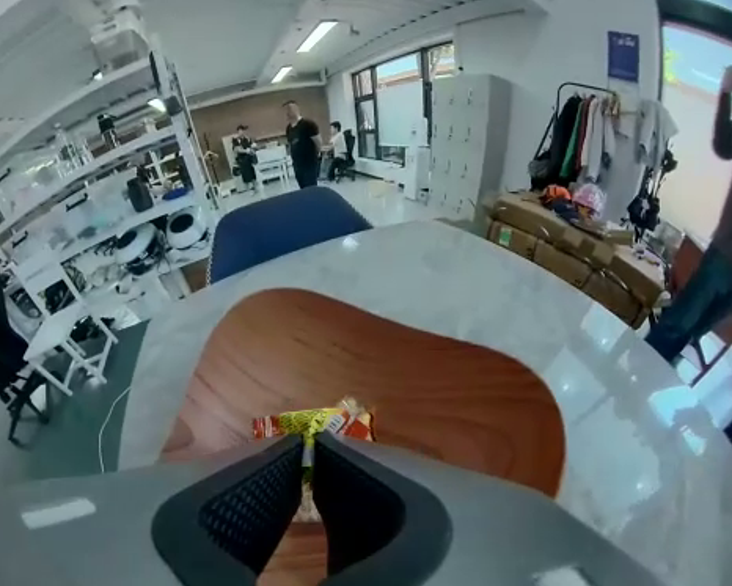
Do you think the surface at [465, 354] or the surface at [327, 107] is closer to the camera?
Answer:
the surface at [465, 354]
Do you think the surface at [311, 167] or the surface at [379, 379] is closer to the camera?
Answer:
the surface at [379, 379]
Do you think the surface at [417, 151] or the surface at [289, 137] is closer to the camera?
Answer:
the surface at [289, 137]
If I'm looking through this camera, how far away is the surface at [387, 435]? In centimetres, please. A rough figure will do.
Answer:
20 centimeters
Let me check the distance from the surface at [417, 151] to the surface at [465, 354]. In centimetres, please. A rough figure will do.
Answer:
392 centimeters
